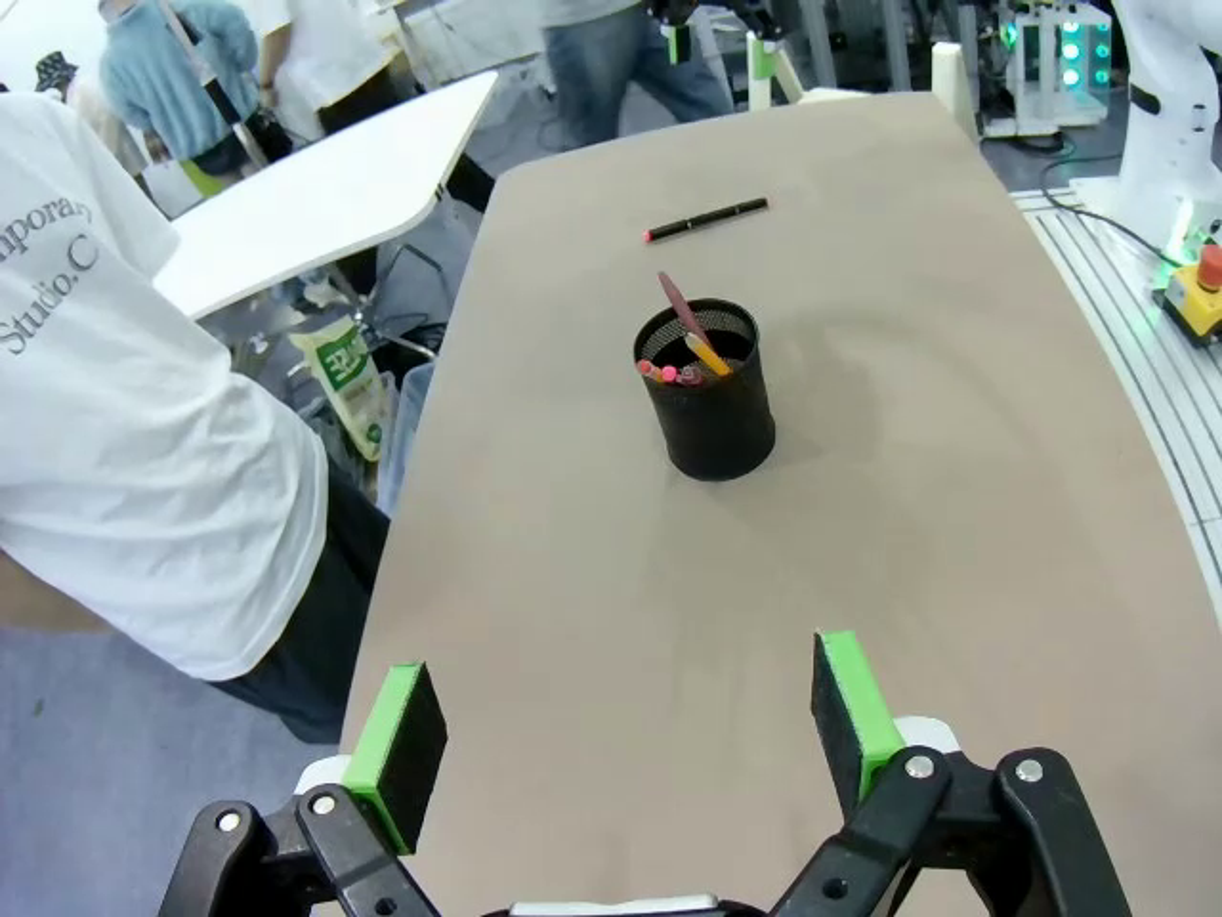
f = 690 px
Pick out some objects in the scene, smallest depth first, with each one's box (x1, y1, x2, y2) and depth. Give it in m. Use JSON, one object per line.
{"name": "black mesh pen holder", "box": [634, 298, 775, 481], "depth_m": 0.444}
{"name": "white table", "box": [1012, 178, 1222, 625], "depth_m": 0.549}
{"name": "white table", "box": [155, 73, 496, 321], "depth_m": 1.060}
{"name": "green and white bag", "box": [288, 317, 388, 462], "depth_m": 1.789}

